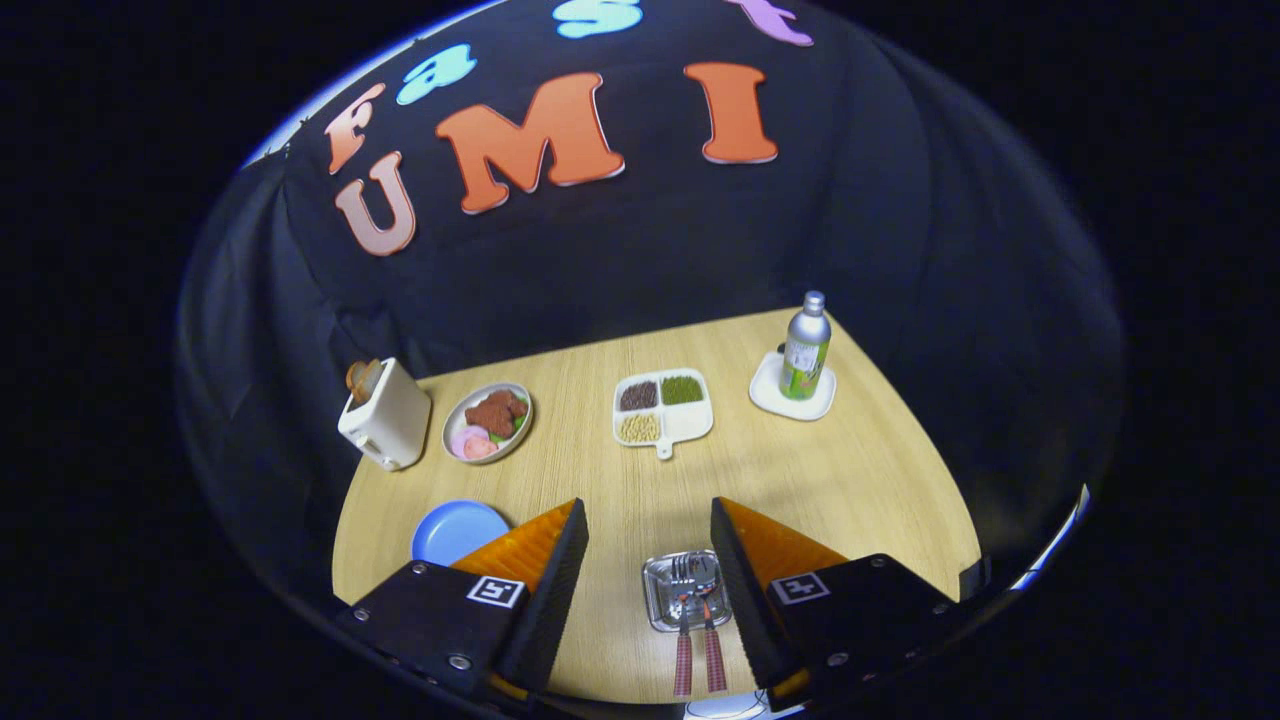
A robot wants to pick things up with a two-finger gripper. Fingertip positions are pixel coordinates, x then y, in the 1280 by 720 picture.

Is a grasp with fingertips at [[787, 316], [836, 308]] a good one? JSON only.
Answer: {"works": true}

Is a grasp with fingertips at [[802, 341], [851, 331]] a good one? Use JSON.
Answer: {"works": false, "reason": "misses"}

